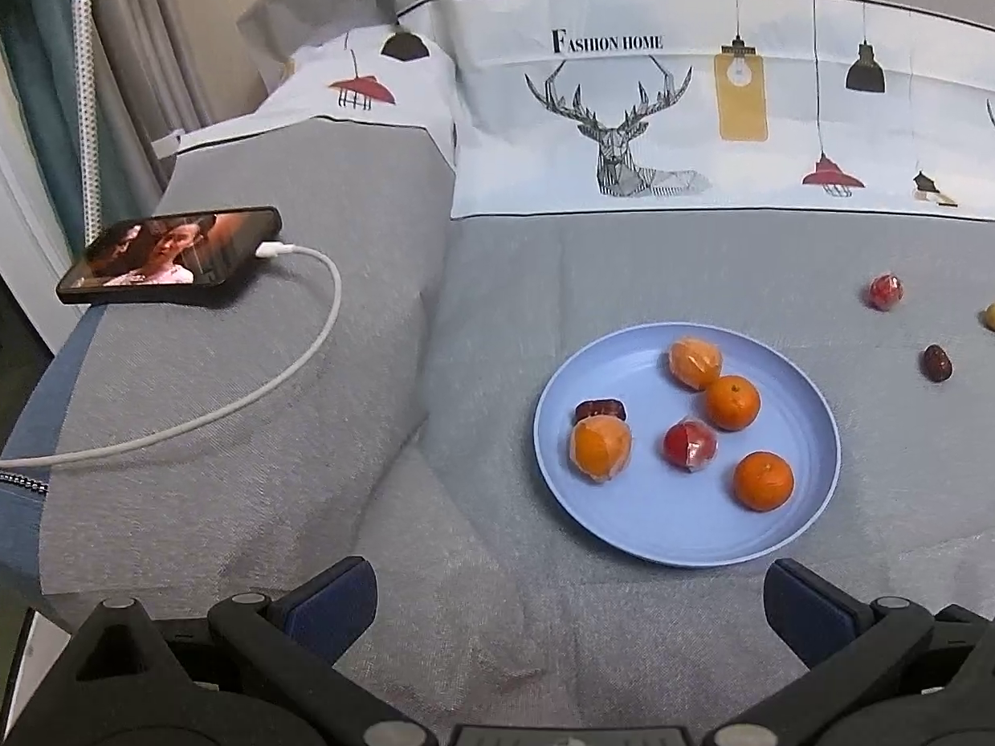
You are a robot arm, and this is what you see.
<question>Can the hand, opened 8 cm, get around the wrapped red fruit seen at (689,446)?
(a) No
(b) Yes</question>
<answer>(b) Yes</answer>
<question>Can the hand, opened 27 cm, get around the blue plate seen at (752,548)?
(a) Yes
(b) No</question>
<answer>(a) Yes</answer>
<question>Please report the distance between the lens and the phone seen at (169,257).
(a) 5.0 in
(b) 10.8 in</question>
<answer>(b) 10.8 in</answer>
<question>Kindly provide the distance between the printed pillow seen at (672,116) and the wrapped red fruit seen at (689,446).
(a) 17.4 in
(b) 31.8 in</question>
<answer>(a) 17.4 in</answer>
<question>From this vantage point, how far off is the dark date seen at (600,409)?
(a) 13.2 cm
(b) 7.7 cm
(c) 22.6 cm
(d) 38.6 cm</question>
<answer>(d) 38.6 cm</answer>
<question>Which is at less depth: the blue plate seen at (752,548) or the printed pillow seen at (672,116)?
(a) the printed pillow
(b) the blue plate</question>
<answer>(b) the blue plate</answer>
